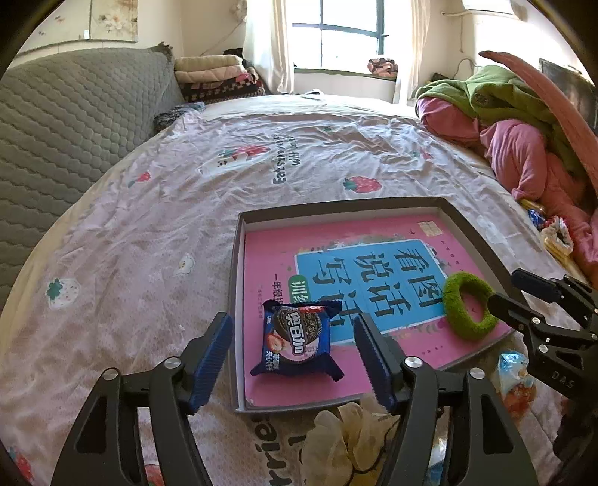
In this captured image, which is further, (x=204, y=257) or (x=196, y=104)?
(x=196, y=104)

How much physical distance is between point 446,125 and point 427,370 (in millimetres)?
946

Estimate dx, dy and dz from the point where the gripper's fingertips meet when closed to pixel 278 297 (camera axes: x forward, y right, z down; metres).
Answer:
(0.093, -0.017, 0.005)

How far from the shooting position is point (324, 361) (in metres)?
0.153

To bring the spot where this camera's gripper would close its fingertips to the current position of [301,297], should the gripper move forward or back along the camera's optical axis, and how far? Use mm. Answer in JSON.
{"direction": "forward", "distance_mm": 92}

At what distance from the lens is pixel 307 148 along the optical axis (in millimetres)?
485

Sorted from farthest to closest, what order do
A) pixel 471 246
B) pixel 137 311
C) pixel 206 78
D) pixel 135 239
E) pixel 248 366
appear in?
1. pixel 206 78
2. pixel 135 239
3. pixel 471 246
4. pixel 137 311
5. pixel 248 366

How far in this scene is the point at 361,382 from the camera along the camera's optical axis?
0.159 meters

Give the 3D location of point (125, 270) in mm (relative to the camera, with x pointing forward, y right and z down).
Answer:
(235, -217, 18)

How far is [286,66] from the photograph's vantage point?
1777 millimetres

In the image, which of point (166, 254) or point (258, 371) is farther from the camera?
point (166, 254)

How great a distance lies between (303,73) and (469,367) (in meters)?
2.858

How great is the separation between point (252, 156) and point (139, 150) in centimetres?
45.8

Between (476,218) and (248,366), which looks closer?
(248,366)

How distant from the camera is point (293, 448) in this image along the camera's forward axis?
0.415ft

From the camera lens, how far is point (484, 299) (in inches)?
7.22

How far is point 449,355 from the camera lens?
6.38 inches

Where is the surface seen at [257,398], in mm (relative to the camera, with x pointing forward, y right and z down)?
(151, -29, 109)

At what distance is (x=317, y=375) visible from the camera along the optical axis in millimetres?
165

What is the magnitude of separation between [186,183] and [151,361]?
320mm

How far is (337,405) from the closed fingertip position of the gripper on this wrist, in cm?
6.8

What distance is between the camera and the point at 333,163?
429 millimetres

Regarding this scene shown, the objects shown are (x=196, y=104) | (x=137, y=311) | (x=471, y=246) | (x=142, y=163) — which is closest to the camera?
(x=137, y=311)

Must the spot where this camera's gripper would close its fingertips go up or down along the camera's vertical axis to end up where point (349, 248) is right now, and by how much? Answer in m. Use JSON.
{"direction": "up", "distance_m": 0.044}

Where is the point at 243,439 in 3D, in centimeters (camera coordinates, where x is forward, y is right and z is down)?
(13.0, -3.9, 13.7)

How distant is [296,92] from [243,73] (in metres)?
1.092

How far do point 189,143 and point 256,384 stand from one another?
621 millimetres
